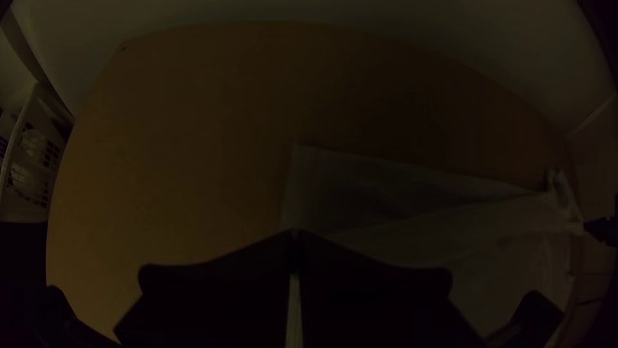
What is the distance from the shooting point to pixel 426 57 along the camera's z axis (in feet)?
0.849

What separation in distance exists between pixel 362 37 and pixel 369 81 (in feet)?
0.312

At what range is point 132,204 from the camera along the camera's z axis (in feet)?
0.514

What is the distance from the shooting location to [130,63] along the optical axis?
220 millimetres

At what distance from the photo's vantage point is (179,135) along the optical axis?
18.3 centimetres

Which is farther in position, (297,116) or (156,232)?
(297,116)

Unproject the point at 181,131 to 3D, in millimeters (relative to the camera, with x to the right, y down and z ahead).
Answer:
(-105, -42, 184)

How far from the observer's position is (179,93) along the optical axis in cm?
20.0

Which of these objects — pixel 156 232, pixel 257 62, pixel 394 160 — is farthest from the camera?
pixel 257 62

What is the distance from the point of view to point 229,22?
25.2cm

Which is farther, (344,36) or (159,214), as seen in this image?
(344,36)

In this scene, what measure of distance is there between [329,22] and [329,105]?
166 mm

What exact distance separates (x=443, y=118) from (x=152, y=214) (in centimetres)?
31.6

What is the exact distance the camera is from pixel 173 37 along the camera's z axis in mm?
240

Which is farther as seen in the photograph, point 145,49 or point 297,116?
point 145,49

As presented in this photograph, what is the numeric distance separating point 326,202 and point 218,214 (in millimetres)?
83

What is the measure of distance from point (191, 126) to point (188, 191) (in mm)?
63

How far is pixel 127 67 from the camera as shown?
218 millimetres

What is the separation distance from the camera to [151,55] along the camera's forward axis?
22.5 centimetres

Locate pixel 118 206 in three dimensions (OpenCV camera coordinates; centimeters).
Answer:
(-16.1, 2.7, 15.4)

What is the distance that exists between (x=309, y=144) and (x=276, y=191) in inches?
1.95

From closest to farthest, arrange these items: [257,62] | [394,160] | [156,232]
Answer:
1. [156,232]
2. [394,160]
3. [257,62]

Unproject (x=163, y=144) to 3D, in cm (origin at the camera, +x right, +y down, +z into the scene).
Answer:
(-12.1, -3.0, 17.9)
